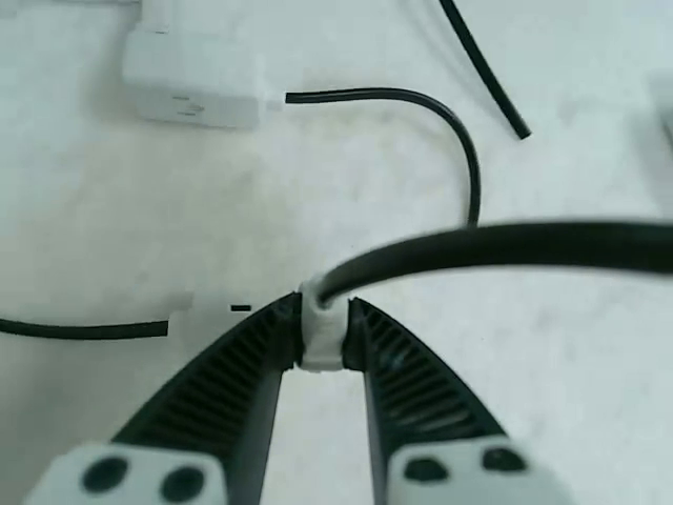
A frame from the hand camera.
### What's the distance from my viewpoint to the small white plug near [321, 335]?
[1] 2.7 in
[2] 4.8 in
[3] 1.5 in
2

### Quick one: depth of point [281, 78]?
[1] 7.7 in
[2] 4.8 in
1

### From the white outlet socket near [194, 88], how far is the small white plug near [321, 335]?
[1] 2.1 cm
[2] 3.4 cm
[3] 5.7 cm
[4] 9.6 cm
4

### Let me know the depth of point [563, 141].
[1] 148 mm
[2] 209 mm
2

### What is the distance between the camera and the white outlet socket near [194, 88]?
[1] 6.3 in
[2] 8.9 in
1

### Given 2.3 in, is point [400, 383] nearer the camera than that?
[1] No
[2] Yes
1

